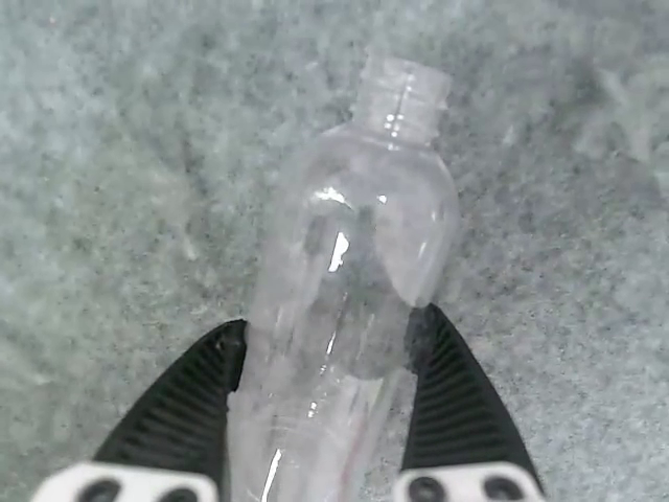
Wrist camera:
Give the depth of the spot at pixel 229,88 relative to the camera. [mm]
That's 121 millimeters.
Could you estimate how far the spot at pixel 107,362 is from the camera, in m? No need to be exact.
The camera is 0.14 meters from the spot at pixel 107,362.
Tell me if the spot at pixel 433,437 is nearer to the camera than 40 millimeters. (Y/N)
N
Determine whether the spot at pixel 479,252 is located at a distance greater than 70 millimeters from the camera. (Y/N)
Y
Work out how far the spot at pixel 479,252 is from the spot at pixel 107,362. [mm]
Around 118 millimeters, point to point.
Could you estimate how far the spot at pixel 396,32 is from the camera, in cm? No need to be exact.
12 centimeters, roughly.
